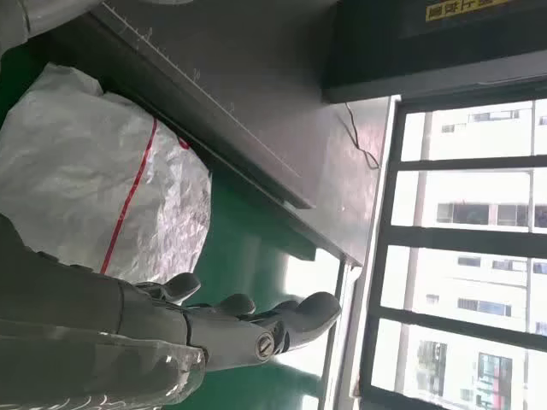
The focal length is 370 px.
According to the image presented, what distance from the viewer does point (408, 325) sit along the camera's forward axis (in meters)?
1.821

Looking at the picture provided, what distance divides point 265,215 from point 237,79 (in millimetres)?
213

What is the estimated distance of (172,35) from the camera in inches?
9.79

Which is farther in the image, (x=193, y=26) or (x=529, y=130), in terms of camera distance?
(x=529, y=130)

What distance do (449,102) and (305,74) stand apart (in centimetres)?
203.8

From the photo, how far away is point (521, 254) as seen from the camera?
5.855 feet

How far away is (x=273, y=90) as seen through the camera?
35.4cm

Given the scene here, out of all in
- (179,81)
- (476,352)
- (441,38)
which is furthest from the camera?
(476,352)

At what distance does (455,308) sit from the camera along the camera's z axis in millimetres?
1811

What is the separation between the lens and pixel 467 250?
73.56 inches

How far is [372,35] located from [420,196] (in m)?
1.786

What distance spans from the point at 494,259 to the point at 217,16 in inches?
75.87

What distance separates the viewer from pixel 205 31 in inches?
10.83

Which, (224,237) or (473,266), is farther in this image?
(473,266)

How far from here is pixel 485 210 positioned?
6.315 ft

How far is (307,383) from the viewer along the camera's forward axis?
0.599 m

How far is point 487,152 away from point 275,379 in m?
1.912

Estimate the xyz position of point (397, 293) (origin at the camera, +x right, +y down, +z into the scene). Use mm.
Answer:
(625, 450, 1921)

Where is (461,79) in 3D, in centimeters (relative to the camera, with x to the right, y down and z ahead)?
(18.1, -12.2, 37.4)

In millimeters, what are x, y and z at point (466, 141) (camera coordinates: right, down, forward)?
(1025, -340, 2067)

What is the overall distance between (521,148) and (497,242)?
504 millimetres

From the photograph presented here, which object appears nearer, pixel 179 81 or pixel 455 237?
pixel 179 81

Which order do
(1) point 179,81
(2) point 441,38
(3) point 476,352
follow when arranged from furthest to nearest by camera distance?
(3) point 476,352
(2) point 441,38
(1) point 179,81
